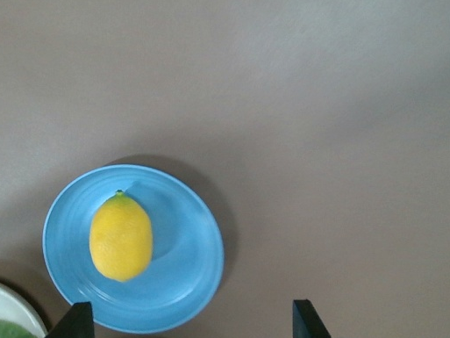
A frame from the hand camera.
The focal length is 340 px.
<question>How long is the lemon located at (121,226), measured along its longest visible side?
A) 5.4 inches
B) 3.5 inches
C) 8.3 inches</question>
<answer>B</answer>
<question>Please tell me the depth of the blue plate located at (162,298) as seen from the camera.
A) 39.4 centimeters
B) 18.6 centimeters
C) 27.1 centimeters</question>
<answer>A</answer>
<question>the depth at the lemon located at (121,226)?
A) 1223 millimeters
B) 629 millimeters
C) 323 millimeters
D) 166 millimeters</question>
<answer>C</answer>
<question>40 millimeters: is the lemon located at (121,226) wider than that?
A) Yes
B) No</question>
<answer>A</answer>
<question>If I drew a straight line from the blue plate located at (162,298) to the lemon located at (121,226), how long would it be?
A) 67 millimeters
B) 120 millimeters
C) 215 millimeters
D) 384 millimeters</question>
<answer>B</answer>
